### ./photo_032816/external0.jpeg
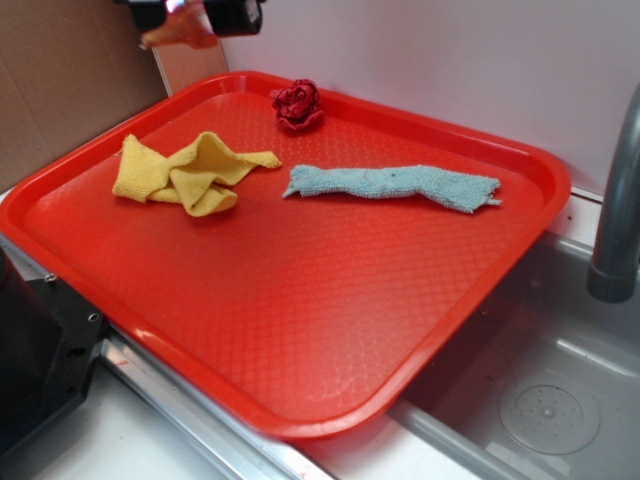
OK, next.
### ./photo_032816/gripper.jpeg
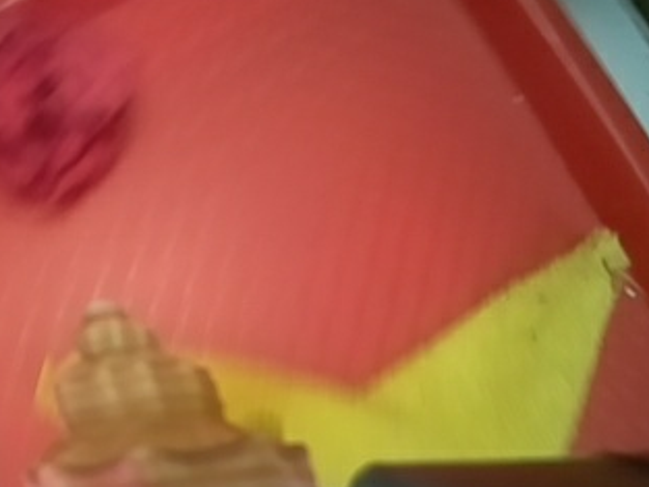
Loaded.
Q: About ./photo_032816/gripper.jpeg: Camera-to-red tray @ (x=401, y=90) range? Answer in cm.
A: around 22.4 centimetres
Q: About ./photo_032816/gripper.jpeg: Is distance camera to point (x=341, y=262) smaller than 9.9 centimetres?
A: no
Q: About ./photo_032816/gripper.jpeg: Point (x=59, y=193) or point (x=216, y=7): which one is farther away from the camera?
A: point (x=216, y=7)
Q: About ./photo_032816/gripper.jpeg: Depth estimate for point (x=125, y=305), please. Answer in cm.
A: around 18.9 centimetres
